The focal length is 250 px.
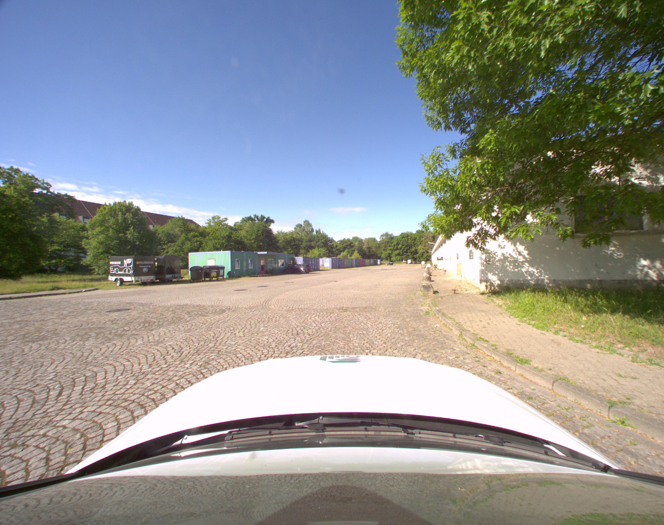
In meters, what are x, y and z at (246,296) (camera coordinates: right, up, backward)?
(-4.40, -1.70, -12.11)

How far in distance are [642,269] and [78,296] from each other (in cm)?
2536

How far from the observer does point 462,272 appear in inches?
603

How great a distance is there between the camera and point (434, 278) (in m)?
18.6

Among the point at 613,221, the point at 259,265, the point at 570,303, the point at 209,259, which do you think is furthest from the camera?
the point at 259,265

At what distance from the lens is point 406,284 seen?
1479 centimetres

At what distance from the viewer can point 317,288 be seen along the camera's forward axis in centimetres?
1541

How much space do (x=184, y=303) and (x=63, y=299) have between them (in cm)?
840

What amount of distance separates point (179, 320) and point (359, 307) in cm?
531

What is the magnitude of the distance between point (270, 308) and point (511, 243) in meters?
9.18

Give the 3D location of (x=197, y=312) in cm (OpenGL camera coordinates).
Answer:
(-453, -167, -811)

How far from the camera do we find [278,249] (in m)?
72.6

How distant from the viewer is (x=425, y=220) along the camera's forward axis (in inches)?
288

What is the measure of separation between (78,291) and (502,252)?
24.5 meters

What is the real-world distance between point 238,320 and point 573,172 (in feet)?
25.3

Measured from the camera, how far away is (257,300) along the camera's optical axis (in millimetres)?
10465

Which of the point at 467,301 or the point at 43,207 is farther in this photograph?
the point at 43,207

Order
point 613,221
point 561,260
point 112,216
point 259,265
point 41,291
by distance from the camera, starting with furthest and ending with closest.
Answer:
point 112,216
point 259,265
point 41,291
point 561,260
point 613,221

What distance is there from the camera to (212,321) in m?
6.76

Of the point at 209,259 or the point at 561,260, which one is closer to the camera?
the point at 561,260

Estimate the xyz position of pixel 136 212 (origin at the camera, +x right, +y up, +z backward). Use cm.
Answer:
(-3392, 803, -4203)

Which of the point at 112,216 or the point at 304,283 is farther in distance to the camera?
the point at 112,216

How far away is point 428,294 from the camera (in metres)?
10.3
